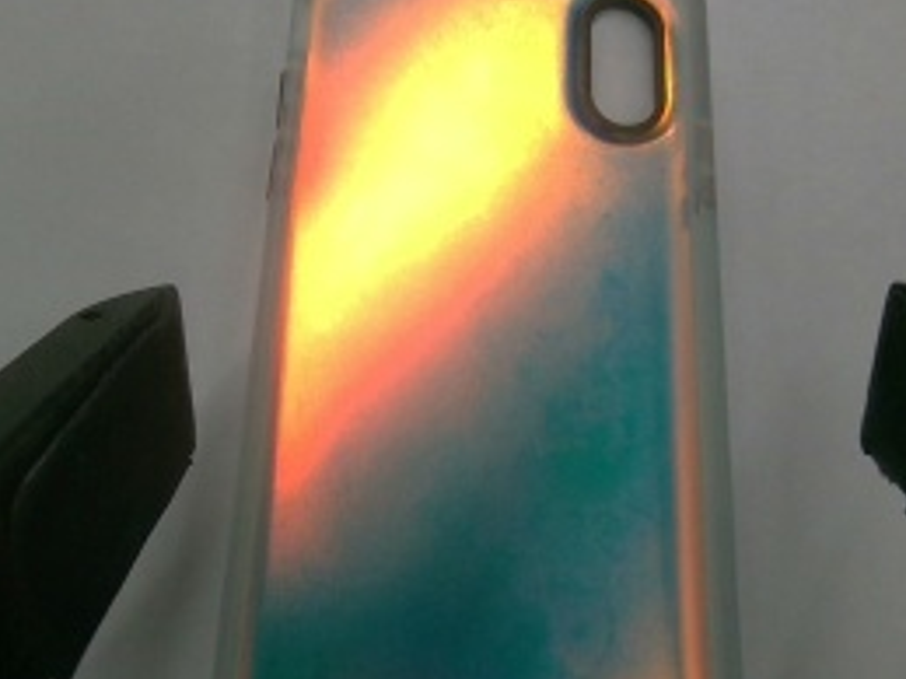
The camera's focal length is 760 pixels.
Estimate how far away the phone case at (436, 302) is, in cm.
13.4
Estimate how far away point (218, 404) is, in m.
0.123
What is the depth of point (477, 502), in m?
0.123
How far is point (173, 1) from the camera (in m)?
0.141
